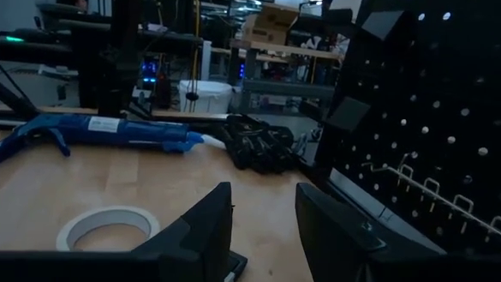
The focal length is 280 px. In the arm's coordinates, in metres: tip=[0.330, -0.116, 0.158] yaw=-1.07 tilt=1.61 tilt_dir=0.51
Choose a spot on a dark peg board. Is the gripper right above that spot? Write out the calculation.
Dark peg board: pixel (434, 90)
Spot straight below the gripper: below the image
Gap right in the image ~ 0.218 m
Gap up in the image ~ 0.227 m
Image right, in the arm's axes = (cos(yaw), sin(yaw)) = (cos(-1.07), sin(-1.07)) = (0.480, -0.877)
Image up, in the arm's axes = (-sin(yaw), cos(yaw)) = (0.877, 0.480)
Move = gap right * image right + gap up * image up = 0.218 * (0.480, -0.877) + 0.227 * (0.877, 0.480) = (0.304, -0.082) m
New position = tip + move = (0.330, -0.116) + (0.304, -0.082) = (0.634, -0.198) m
Length of the move = sqrt(0.304**2 + (-0.082)**2) = 0.315 m
Lined up (within 0.02 m)? 0.315 >= 0.02, so no
